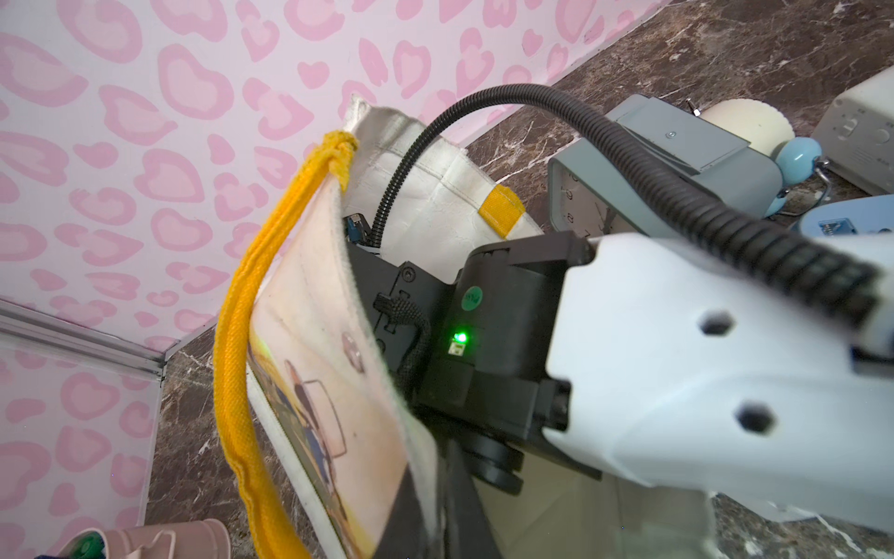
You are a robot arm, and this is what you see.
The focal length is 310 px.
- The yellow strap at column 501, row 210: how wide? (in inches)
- 0.9in
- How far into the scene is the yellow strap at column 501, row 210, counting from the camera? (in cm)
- 19.7cm
